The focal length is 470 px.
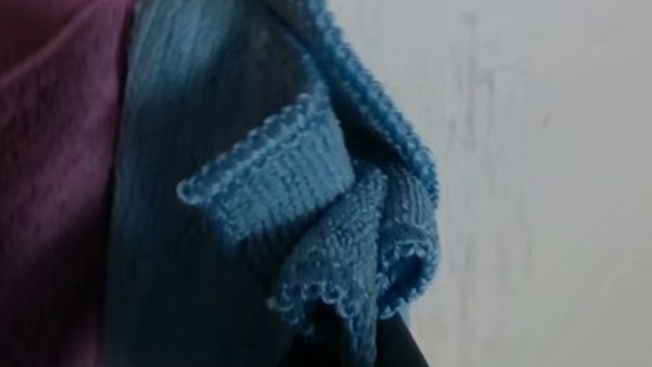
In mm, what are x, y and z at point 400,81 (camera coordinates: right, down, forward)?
(47, -64, 292)

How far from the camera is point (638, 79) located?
249 millimetres

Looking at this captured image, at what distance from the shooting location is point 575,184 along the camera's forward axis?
28.7cm

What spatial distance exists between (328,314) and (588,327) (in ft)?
1.077

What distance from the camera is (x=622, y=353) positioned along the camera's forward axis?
0.328 m

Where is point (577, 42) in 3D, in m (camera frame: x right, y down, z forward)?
(0.140, -0.078, 0.251)

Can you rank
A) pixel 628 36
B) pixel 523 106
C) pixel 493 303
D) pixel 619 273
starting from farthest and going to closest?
pixel 493 303 → pixel 619 273 → pixel 523 106 → pixel 628 36

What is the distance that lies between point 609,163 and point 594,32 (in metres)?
0.080

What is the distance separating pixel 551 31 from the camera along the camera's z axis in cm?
25.2

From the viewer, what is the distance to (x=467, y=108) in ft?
0.940

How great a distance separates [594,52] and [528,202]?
0.101m

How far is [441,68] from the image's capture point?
0.921 ft

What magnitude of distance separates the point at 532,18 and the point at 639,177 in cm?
11.7

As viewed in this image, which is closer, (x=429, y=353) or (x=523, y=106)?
(x=523, y=106)

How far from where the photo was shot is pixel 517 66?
0.873 feet

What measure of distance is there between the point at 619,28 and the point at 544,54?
0.130ft

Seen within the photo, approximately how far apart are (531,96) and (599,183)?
7.1 cm

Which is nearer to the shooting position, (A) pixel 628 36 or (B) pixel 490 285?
(A) pixel 628 36

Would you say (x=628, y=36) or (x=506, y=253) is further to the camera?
(x=506, y=253)

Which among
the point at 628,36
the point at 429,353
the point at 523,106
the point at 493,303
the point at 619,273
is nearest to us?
the point at 628,36

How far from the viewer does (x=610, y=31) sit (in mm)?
243

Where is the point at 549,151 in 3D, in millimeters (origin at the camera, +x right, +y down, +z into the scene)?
(138, -20, 283)

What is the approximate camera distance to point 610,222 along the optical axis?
0.952 ft
